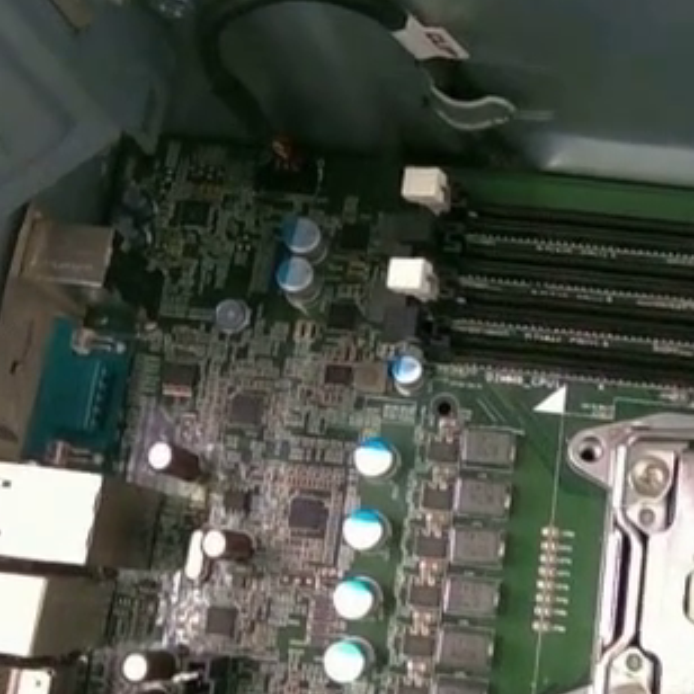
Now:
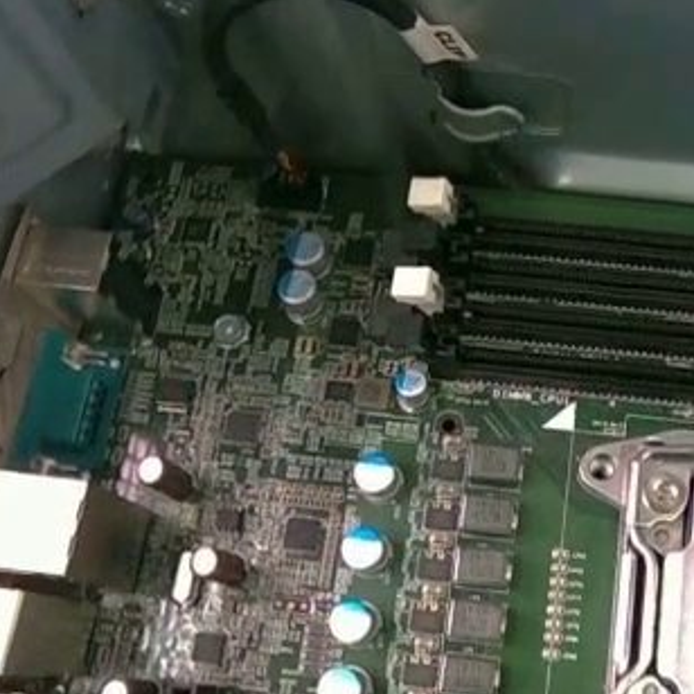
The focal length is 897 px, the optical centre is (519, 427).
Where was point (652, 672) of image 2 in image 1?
[635, 644]
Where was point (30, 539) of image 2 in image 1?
[51, 532]
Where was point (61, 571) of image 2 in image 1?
[82, 560]
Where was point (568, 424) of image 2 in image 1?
[559, 407]
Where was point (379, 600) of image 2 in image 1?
[380, 575]
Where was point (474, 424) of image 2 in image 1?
[468, 407]
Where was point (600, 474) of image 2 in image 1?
[588, 456]
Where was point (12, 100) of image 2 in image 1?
[15, 120]
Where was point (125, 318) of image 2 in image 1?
[129, 306]
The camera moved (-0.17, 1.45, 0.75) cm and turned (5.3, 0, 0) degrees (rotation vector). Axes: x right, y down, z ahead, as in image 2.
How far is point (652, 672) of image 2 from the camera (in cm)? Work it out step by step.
Match in image 1: (635, 644)
Lens distortion: small
Corrected for the turn = (635, 644) rotated by (-5.3, 0, 0) degrees = (638, 734)
Disparity in y = 734 − 672 = 62 px
Pixels from centre = 734 − 427 = 307 px
Depth = (focal length × move down − pixels from centre × move ahead) ÷ disparity = (897 × 1.45 − 307 × 0.75) ÷ 62 = (1300.65 − 230.25) ÷ 62 = 1070.4 ÷ 62 = 17.3 cm
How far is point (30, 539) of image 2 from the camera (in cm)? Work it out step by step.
Match in image 1: (51, 532)
Lens distortion: small
Corrected for the turn = (51, 532) rotated by (-5.3, 0, 0) degrees = (44, 617)
Disparity in y = 617 − 539 = 78 px
Pixels from centre = 617 − 427 = 190 px
Depth = (focal length × move down − pixels from centre × move ahead) ÷ disparity = (897 × 1.45 − 190 × 0.75) ÷ 78 = (1300.65 − 142.5) ÷ 78 = 1158.15 ÷ 78 = 14.8 cm
